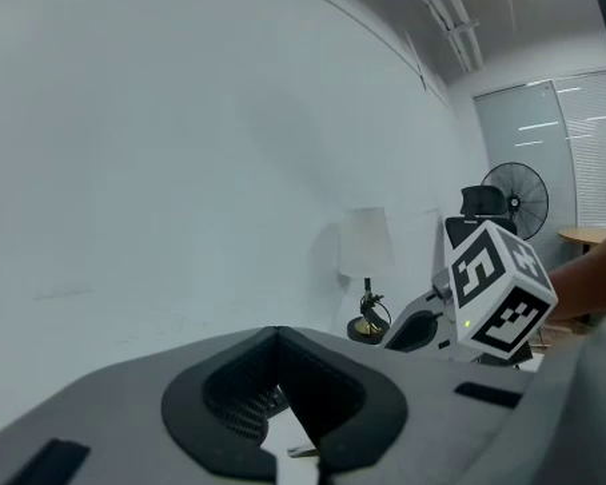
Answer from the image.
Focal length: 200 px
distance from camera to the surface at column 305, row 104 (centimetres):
52.7
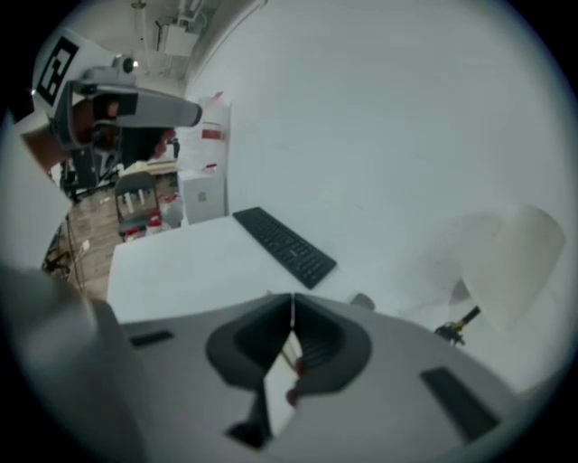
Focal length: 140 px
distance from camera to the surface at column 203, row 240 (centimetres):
40.6
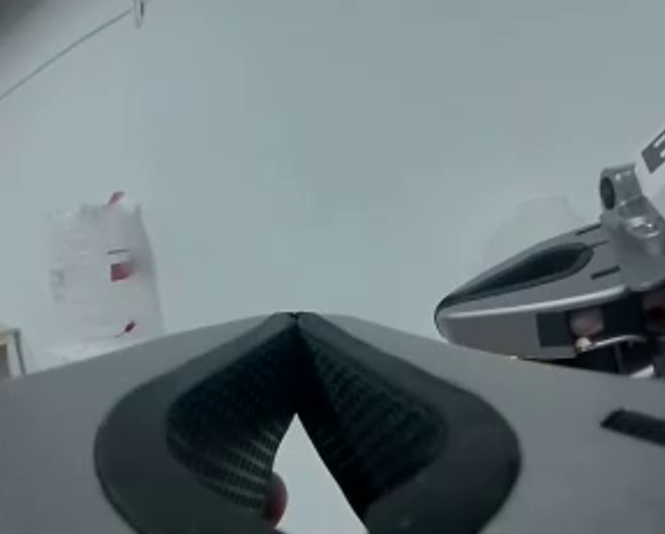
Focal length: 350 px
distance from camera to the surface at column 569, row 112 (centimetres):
73.0
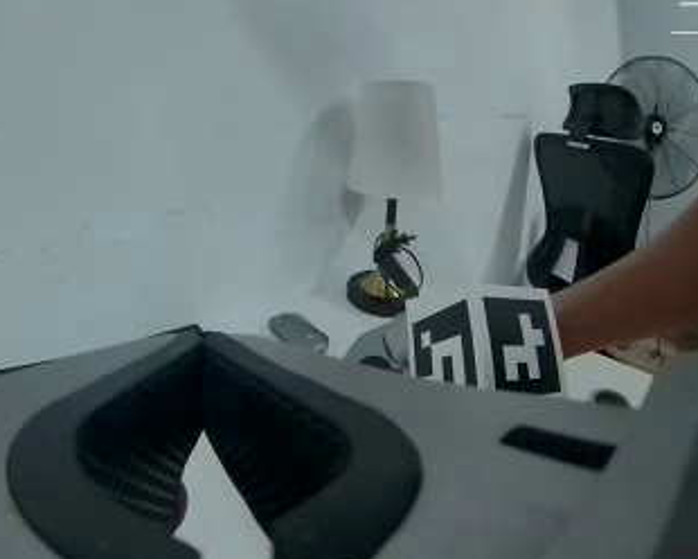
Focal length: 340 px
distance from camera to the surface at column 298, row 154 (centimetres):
52.0
